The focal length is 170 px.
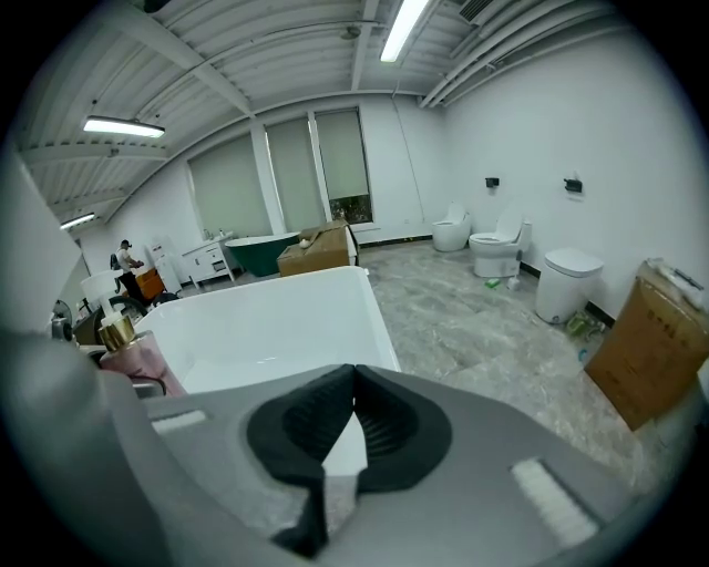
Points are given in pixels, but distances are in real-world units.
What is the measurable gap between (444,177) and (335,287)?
325.8cm

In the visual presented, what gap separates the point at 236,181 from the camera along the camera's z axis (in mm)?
2425

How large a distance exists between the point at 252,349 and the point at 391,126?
3629 millimetres

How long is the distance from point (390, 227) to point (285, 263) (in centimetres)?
215.5

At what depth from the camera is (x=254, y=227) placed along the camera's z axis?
2836mm

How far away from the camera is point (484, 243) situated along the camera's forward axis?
1440 mm

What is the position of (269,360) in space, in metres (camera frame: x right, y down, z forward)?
(-0.498, 0.460, 0.861)

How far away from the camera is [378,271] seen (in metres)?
2.13

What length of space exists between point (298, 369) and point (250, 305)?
42.1cm

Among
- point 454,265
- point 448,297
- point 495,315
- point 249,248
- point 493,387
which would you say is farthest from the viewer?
point 249,248

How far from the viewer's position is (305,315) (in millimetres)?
823

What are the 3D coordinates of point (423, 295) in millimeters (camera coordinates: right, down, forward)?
(645, 130, 1516)

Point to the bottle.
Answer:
(131, 358)

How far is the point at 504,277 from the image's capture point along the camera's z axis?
1544 millimetres

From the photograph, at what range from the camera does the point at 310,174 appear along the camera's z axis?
8.635 feet

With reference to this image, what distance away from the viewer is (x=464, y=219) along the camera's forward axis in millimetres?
2231

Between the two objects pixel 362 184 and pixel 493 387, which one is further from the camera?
pixel 362 184
